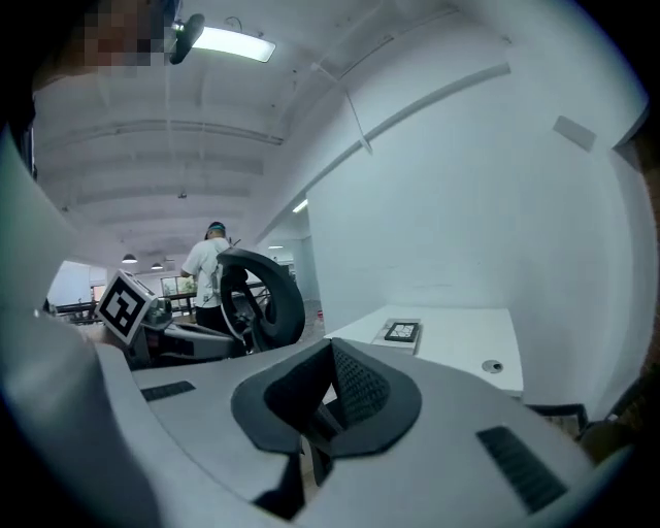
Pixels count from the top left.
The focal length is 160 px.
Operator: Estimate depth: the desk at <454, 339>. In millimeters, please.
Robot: 507 mm.
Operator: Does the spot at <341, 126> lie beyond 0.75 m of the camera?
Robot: Yes.
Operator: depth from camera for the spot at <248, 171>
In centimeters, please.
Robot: I'd say 303.7 cm.
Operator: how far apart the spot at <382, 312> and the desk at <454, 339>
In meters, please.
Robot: Straight line: 0.540 m.
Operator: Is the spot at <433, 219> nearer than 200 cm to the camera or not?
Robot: Yes.
